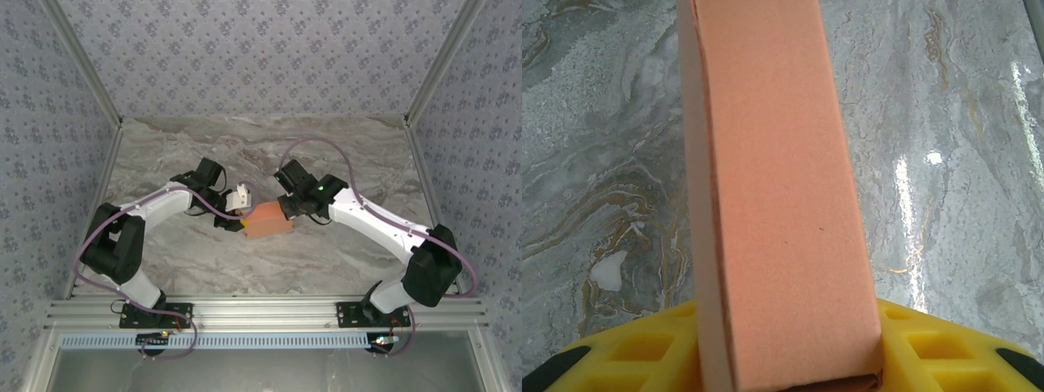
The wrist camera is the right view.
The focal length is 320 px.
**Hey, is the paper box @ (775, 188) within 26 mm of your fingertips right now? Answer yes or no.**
No

